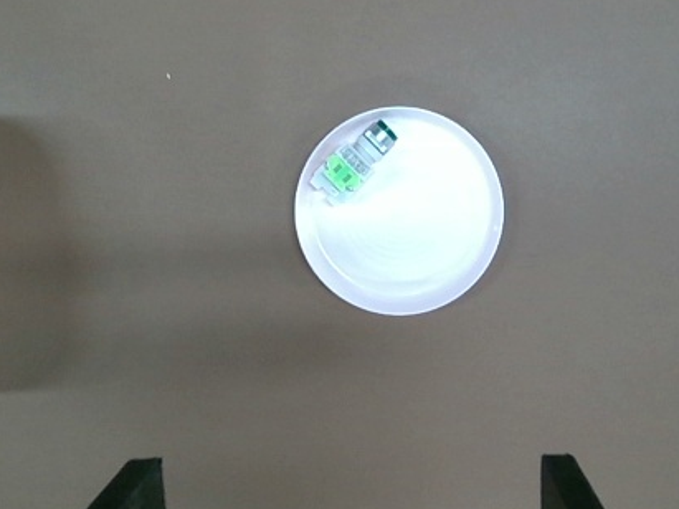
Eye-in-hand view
The distance separating the spot at (344, 280) and the pink plate at (415, 235) is roughly 7.6 cm.
The camera depth at the pink plate at (415, 235) is 57.6 cm.
The spot at (420, 152) appears at a camera distance of 56.5 cm.
The vector from the spot at (141, 52) to the spot at (669, 481) has a length of 63.3 cm.
The z-distance from the camera to the spot at (141, 52) is 58.2 cm.
The z-distance from the camera to the spot at (471, 275) is 56.8 cm.
The depth of the spot at (669, 481) is 58.8 cm.
The z-distance from the camera to the spot at (75, 361) is 63.0 cm.
